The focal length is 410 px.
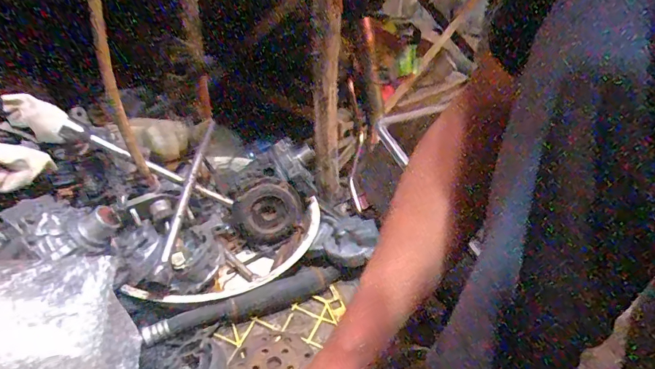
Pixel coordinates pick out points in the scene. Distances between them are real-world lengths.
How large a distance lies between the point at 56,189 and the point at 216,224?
22.8 centimetres

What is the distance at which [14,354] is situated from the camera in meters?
0.364

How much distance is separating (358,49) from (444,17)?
25.3 cm

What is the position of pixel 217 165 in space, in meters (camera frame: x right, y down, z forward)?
(-0.224, -0.038, 0.844)

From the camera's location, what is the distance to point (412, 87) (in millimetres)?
930

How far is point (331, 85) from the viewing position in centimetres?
73.2

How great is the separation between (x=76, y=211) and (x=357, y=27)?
529mm

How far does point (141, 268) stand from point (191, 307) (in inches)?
3.77

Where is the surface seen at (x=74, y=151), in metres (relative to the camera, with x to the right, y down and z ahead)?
(-0.361, -0.047, 0.589)

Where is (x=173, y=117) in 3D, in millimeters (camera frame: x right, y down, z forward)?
(-296, -128, 793)

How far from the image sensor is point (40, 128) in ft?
1.927

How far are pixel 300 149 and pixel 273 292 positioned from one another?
0.878ft

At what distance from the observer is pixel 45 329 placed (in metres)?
0.378

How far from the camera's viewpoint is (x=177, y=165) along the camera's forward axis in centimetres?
73.5

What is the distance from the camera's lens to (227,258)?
26.42 inches

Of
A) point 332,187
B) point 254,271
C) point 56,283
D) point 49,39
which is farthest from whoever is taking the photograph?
point 332,187

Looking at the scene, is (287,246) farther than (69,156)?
Yes

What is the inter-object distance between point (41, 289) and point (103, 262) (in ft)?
0.187

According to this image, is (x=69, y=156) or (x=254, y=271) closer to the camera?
(x=69, y=156)

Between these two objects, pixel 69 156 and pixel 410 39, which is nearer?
pixel 69 156

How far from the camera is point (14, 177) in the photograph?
55.0 cm

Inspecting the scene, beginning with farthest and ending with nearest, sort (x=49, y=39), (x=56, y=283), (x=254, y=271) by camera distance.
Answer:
(x=254, y=271) > (x=49, y=39) > (x=56, y=283)

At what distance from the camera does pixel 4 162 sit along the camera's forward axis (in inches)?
21.55
